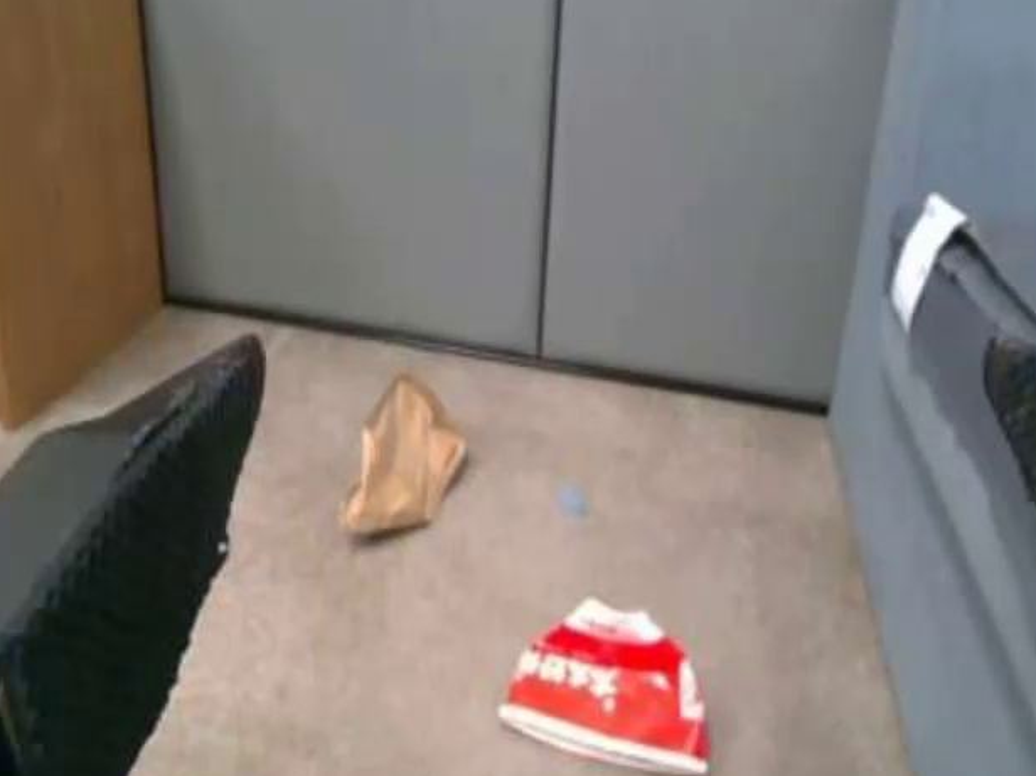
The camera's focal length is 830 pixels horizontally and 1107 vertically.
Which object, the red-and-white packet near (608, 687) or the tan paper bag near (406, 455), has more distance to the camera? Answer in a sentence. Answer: In terms of distance to the camera, between the red-and-white packet near (608, 687) and the tan paper bag near (406, 455) the larger belongs to the tan paper bag.
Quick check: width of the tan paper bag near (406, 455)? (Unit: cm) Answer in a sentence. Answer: To fit around the tan paper bag near (406, 455), the fingers should spread 11.4cm.
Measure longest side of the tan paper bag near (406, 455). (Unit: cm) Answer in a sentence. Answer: The real-world length of the tan paper bag near (406, 455) comes to approximately 18.5cm.
